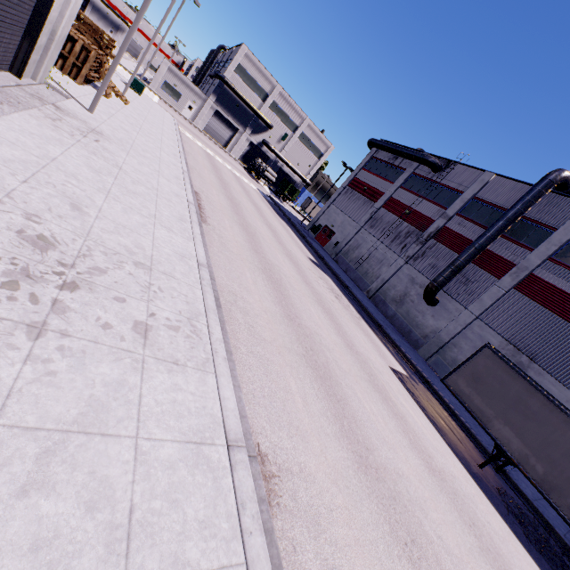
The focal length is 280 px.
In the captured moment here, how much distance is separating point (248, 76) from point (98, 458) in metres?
60.5

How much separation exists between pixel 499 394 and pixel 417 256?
640 inches

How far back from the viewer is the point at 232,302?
8.09 meters

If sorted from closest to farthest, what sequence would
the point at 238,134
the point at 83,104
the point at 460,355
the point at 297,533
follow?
the point at 297,533
the point at 83,104
the point at 460,355
the point at 238,134

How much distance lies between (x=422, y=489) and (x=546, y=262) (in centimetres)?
1968

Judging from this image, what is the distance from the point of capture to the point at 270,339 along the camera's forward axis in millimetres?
7891

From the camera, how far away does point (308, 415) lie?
6359mm

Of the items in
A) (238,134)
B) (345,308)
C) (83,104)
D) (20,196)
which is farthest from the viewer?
(238,134)

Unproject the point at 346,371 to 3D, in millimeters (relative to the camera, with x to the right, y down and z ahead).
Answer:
(2116, 3011, 9883)

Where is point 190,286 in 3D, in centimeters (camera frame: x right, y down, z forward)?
(-220, 3, 661)

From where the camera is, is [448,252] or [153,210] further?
[448,252]

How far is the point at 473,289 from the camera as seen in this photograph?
21766mm

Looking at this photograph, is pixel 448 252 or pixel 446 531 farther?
pixel 448 252

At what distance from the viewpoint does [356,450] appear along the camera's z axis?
6602mm

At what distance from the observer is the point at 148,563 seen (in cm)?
250

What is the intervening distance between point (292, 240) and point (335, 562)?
22285 mm

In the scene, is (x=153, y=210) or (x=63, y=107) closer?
(x=153, y=210)

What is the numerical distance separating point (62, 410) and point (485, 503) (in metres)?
12.4

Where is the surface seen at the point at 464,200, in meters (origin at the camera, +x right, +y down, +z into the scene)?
(15.78, -7.40, 25.06)

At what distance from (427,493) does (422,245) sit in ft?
74.9

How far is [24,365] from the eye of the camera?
3027 mm

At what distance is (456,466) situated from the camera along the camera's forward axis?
33.3 feet

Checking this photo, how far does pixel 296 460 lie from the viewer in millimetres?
5035
